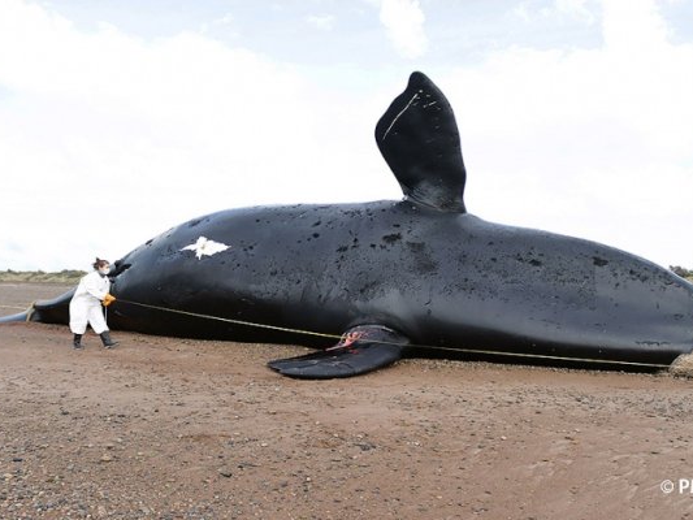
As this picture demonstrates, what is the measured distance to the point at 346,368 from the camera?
23.3 feet

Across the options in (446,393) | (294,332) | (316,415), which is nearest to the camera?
(316,415)

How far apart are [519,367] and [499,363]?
1.05ft

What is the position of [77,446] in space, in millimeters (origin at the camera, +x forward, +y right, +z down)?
(4517, -1702, 1180)

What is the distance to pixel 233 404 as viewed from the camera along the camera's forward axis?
566 centimetres

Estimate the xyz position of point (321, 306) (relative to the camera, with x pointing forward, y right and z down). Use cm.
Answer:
(903, -31, 59)

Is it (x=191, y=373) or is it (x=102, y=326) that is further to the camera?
(x=102, y=326)

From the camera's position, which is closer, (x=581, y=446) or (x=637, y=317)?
(x=581, y=446)

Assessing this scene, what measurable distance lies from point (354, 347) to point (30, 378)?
3.29 m

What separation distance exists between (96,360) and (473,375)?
419 cm

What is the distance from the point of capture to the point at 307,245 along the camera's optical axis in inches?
378

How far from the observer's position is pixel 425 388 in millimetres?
6587

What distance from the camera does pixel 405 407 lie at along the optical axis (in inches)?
223

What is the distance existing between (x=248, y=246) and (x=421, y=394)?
4.39 meters

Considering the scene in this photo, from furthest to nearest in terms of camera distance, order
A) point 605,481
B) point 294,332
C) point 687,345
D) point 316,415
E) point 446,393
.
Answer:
point 294,332 > point 687,345 > point 446,393 > point 316,415 > point 605,481

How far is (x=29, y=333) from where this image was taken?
10.7m

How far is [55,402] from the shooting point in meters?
5.68

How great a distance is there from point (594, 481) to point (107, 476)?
9.03 ft

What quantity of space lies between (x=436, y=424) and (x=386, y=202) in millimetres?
5098

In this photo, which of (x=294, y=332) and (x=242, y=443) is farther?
(x=294, y=332)

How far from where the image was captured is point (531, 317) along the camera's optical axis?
322 inches

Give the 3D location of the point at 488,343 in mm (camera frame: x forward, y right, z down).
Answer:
(8257, 1649, 975)

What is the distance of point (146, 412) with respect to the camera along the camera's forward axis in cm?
536
